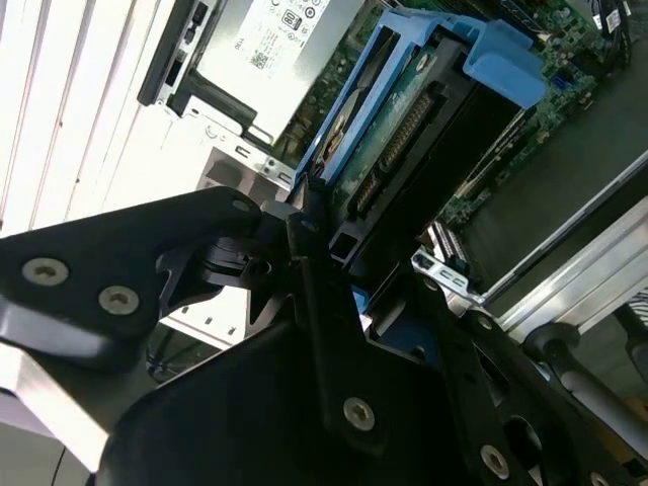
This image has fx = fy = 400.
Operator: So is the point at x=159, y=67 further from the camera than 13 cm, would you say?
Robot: yes
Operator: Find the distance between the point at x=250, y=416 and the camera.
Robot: 6.3 cm
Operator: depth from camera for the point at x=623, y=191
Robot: 30.8 cm
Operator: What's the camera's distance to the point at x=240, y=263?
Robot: 11.7 cm
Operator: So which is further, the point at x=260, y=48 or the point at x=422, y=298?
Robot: the point at x=260, y=48
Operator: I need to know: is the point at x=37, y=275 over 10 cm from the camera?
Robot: no
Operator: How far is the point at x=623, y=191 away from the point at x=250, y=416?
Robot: 35.3 cm
